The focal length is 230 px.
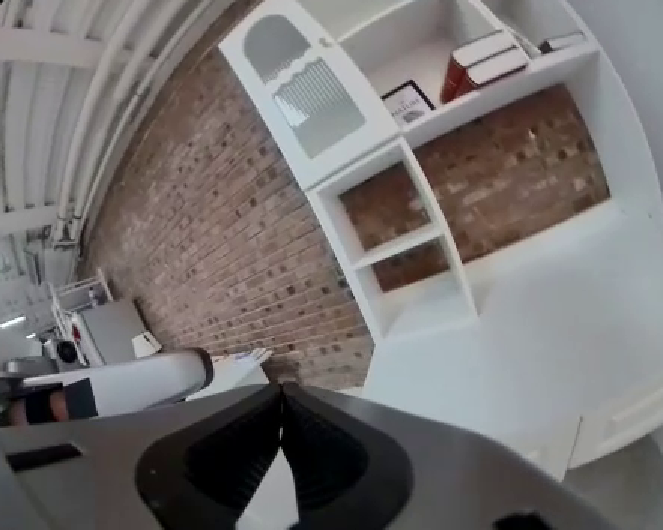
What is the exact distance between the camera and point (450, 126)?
0.627m

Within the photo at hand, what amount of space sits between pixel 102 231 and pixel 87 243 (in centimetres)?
74.1

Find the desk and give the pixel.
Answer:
(587, 331)

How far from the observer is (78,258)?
202.7cm

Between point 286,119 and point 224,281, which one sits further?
point 224,281

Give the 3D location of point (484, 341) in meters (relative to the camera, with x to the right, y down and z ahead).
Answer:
(0.354, 0.168, 0.473)

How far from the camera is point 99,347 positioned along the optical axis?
3.896 ft

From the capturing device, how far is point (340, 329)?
104.7 cm

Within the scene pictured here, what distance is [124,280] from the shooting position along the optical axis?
1685 mm

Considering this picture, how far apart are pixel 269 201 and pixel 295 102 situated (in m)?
0.514

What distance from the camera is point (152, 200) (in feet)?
4.175

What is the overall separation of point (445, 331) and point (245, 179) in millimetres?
1024

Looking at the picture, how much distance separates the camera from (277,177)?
0.967 m

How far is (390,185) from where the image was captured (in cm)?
83.0

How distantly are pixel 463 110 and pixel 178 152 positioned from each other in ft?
4.661

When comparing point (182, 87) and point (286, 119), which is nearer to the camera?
point (286, 119)

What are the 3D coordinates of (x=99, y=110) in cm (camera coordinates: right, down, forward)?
(-146.7, -108.5, 86.4)

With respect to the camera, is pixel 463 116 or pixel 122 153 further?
pixel 122 153
